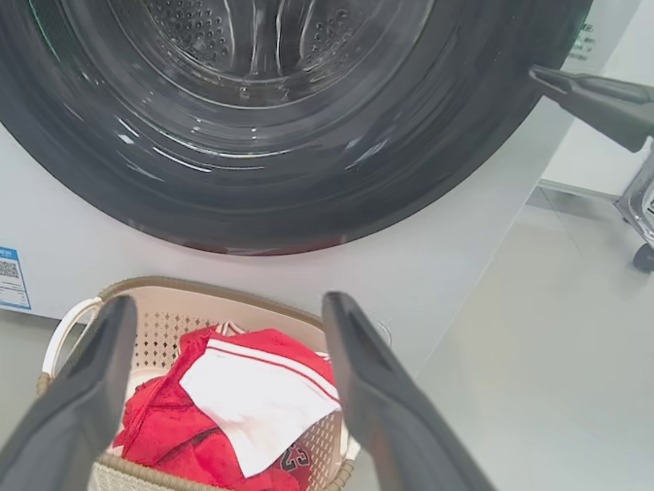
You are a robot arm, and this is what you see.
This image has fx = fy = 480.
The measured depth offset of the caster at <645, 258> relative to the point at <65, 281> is 56.6 cm.
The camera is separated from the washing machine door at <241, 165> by 39.3 cm.
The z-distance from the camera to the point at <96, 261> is 44.8 cm.
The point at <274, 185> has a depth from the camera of 39.6 cm.
